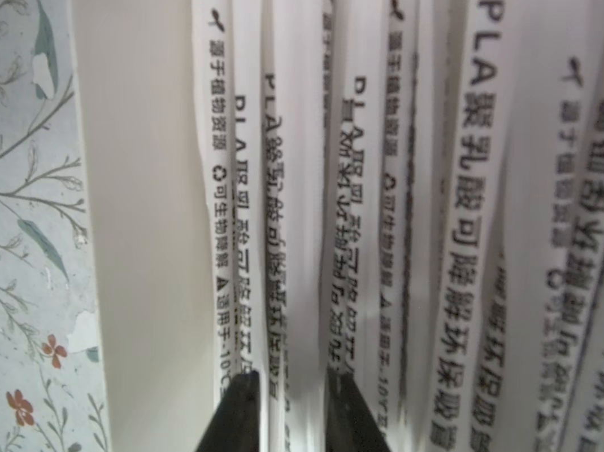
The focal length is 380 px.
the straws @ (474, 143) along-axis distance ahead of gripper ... 1.9cm
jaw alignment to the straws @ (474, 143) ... Right 4.2cm and up 5.7cm
